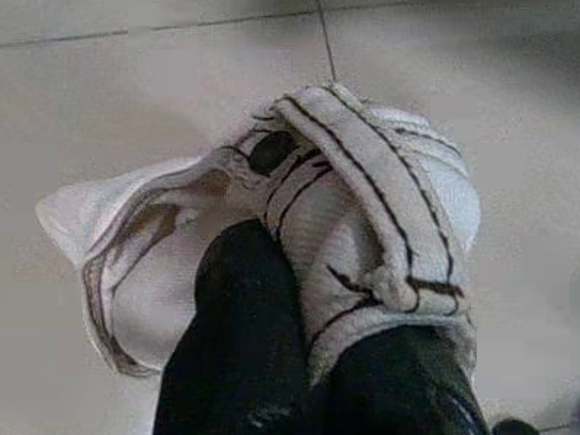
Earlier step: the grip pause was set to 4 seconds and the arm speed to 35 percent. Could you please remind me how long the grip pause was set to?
4 seconds
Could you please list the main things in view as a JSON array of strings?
["white fabric item with dark stitching", "black gripper fingers", "pale tiled floor"]
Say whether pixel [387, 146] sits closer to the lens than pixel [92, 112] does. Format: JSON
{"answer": true}
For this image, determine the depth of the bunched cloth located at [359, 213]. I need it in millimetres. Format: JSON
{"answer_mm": 69}
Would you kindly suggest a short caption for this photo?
Black gripper at crumpled white fabric
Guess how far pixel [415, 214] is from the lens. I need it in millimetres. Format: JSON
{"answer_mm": 68}
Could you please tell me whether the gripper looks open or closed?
Closed, or nearly so
